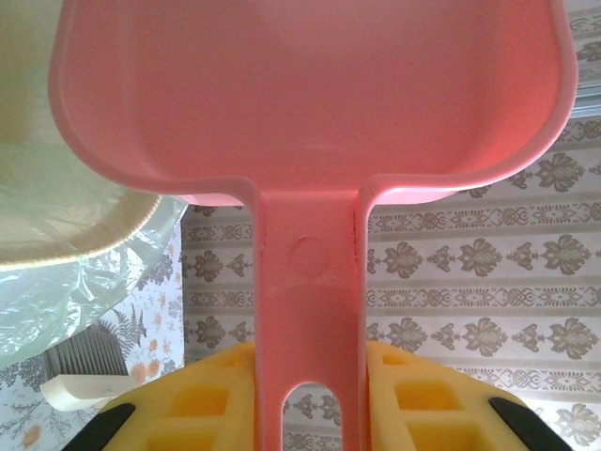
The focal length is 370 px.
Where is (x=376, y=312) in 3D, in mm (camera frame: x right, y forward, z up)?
(137, 695, -164)

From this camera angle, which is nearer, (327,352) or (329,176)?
(327,352)

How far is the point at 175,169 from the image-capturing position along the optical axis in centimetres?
11.7

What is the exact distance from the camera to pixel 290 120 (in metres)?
0.119

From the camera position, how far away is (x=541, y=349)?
0.621 metres

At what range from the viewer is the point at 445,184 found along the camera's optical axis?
8.1cm

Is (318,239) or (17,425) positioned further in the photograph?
(17,425)

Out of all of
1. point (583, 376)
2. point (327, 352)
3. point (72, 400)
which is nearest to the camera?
point (327, 352)

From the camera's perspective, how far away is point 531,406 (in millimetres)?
622

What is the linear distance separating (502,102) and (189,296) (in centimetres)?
77.7

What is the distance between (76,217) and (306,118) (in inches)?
4.49

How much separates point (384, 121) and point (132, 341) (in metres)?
0.599

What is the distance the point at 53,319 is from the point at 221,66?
115mm

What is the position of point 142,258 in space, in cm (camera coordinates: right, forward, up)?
(-8.1, 18.2, -1.6)

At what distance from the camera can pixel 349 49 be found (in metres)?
0.119

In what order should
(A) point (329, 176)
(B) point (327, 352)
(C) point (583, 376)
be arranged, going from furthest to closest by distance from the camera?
(C) point (583, 376) > (A) point (329, 176) > (B) point (327, 352)

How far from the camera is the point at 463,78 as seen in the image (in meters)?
0.118

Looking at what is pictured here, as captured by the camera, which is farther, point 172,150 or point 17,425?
point 17,425

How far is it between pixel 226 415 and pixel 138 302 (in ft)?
2.002

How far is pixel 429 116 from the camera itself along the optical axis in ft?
0.386

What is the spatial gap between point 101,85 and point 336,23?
0.251 ft

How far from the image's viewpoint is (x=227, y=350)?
0.275 ft

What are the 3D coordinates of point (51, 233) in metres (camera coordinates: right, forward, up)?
(-0.100, 0.144, -0.003)
